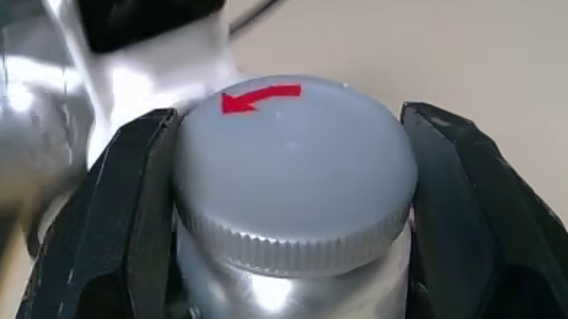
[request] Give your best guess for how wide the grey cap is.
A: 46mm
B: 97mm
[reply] A
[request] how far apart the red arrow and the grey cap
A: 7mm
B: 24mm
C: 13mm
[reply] B
